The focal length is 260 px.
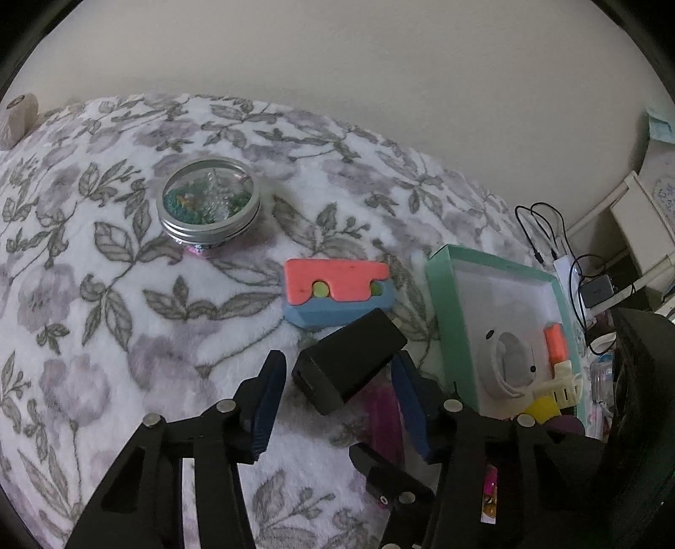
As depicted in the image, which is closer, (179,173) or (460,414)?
(460,414)

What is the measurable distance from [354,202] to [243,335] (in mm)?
145

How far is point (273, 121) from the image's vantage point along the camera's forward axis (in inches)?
9.43

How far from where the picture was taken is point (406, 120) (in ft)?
0.973

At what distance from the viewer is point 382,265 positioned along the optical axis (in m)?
0.170

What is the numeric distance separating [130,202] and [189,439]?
0.184 meters

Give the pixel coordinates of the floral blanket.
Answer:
(105, 295)

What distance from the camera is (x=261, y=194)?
0.614 feet

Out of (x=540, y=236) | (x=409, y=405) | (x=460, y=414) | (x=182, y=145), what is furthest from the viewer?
(x=540, y=236)

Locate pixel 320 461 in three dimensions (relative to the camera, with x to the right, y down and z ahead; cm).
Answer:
(-0.9, 9.6, 12.2)

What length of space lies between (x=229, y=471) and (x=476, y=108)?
0.435 meters

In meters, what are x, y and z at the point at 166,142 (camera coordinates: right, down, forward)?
(-0.166, -0.144, 0.182)

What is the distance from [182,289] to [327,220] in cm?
11.8

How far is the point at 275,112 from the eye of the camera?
0.250 m

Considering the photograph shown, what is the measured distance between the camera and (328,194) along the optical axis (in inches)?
8.24

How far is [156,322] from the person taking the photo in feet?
0.406

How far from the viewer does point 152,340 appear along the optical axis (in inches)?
4.68

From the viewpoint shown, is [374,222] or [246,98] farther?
[246,98]
